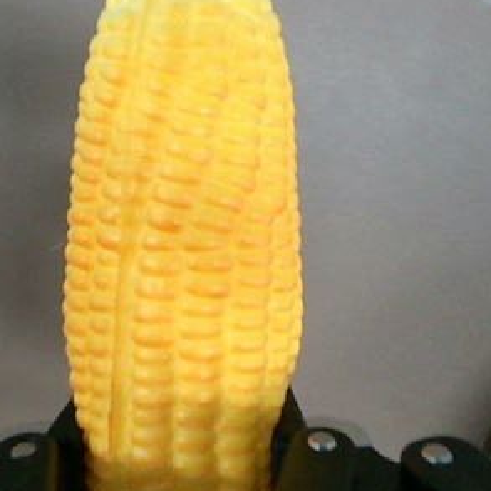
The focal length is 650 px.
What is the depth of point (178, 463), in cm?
10.6
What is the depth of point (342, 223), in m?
0.311
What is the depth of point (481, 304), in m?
0.321
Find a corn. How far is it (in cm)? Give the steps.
Pixel: (185, 273)
Opposite edges: (71, 196), (297, 196)
Apparent size = 297 - 71 = 226 px
Actual size ≈ 3.8 cm
Depth = focal length · actual size / apparent size = 650 · 3.8 / 226 = 10.9 cm
